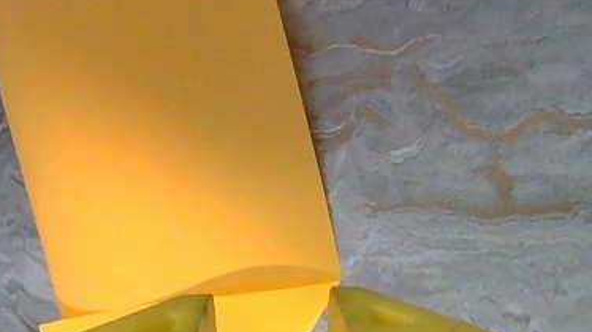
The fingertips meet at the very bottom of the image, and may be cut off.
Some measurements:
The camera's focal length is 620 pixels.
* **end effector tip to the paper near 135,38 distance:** 9 centimeters.
